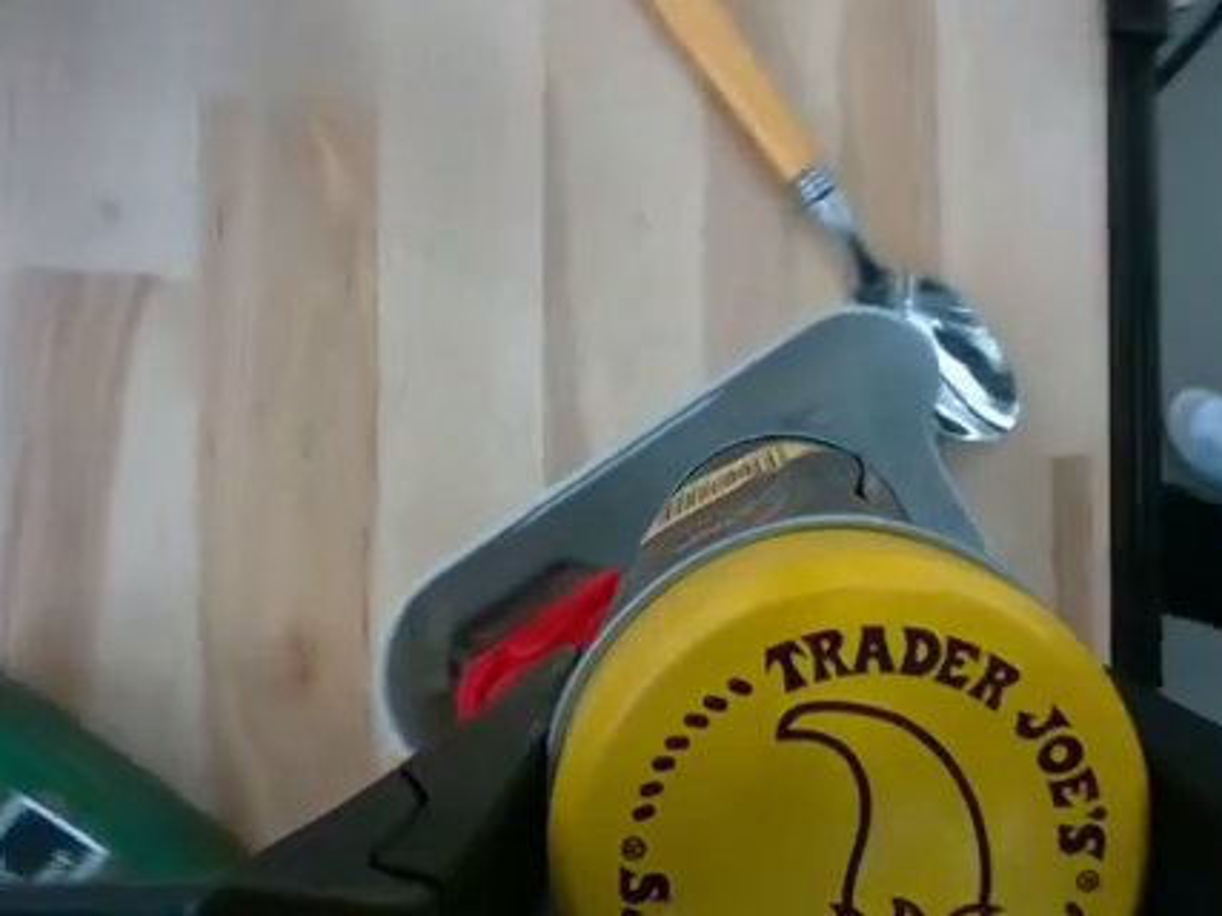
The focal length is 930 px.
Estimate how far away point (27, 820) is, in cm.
19.7
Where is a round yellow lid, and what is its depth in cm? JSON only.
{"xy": [854, 788], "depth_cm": 7.1}
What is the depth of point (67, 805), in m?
0.200
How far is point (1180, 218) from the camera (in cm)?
101.7
